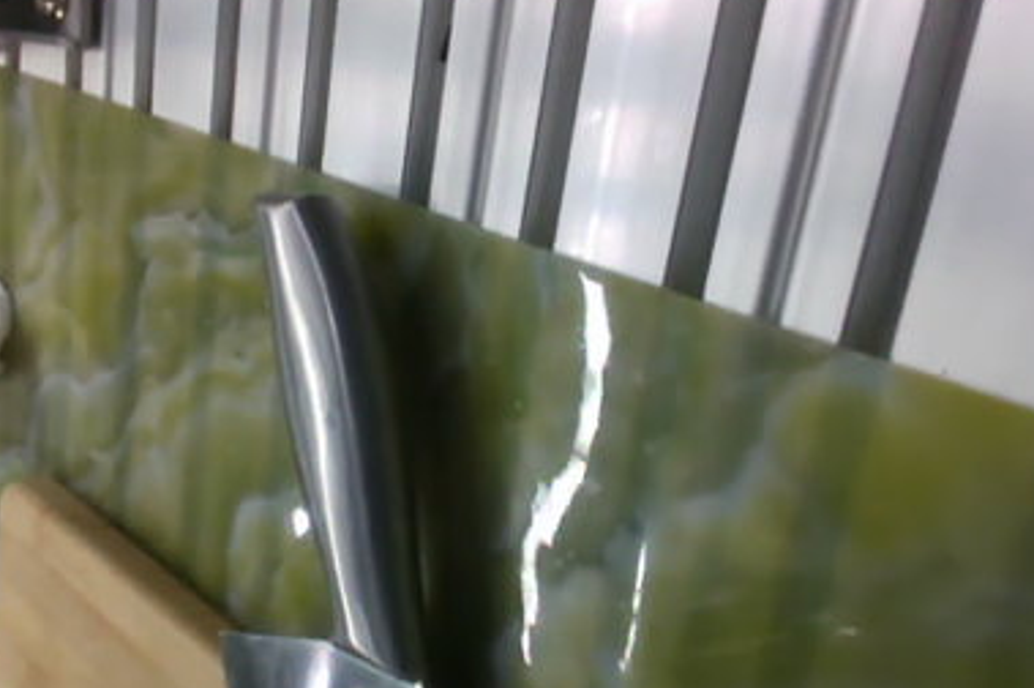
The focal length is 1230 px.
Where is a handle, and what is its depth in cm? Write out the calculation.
Pixel: (323, 320)
Edges: (300, 198), (388, 670)
Size in pixels = √((388 - 300)² + (670 - 198)²) = 480 px
Physical size ≈ 11.3 cm
Distance from the camera = focal length × physical size / size in pixels = 1230 × 11.3 / 480 = 29.0 cm
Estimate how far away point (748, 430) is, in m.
0.240
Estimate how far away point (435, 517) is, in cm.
30.4
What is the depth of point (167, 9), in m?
0.355
